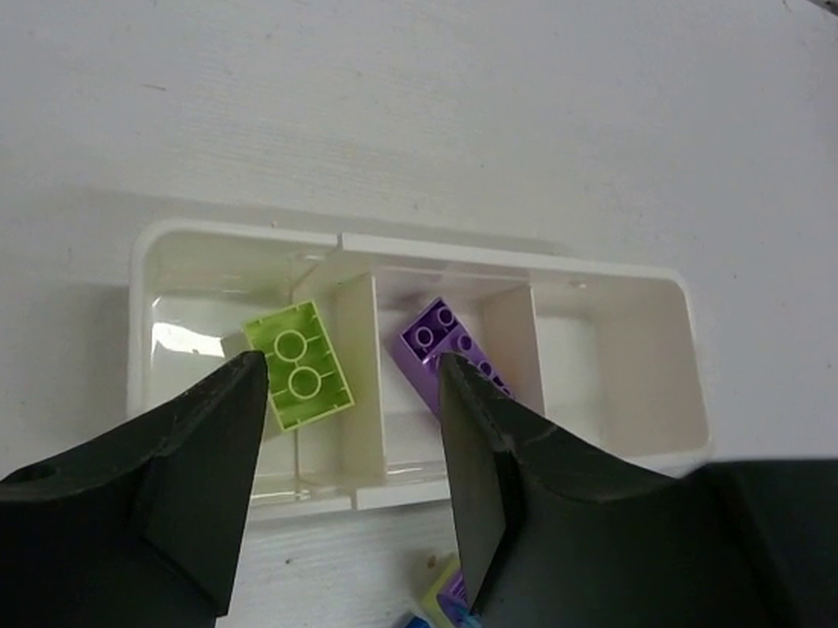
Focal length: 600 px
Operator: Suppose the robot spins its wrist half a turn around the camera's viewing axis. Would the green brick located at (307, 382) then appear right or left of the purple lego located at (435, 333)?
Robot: right
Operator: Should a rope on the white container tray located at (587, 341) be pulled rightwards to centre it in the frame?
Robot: no
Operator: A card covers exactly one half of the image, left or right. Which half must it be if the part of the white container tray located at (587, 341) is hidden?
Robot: right
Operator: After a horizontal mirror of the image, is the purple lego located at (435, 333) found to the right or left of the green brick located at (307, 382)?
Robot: left
